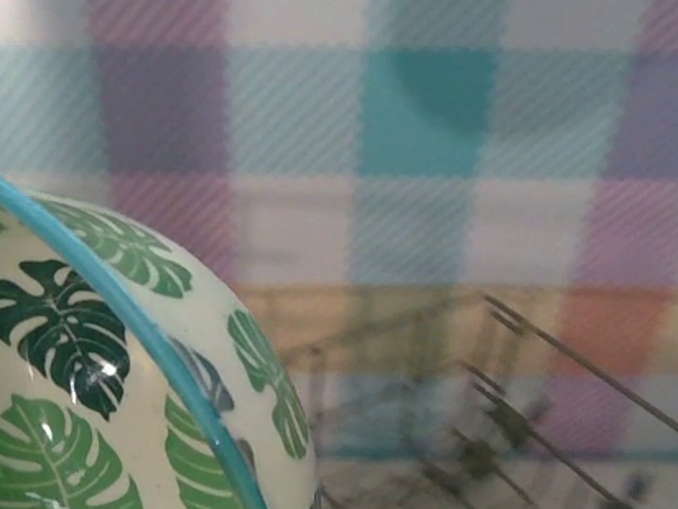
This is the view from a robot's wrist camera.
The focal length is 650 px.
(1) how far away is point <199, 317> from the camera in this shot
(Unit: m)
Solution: 0.077 m
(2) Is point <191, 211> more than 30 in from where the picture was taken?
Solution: no
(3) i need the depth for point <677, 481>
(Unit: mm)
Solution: 575 mm
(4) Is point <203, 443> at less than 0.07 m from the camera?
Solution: no
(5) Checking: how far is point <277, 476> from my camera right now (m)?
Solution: 0.074 m
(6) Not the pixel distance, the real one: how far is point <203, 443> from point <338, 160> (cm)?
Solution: 35.1 cm
